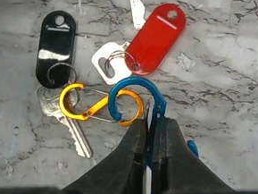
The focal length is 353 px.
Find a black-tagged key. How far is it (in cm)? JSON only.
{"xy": [54, 49], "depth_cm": 21.7}
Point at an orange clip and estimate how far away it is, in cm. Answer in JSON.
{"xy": [90, 102], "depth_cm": 21.9}
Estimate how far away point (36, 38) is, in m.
0.221
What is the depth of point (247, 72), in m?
0.215
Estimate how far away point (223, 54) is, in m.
0.215
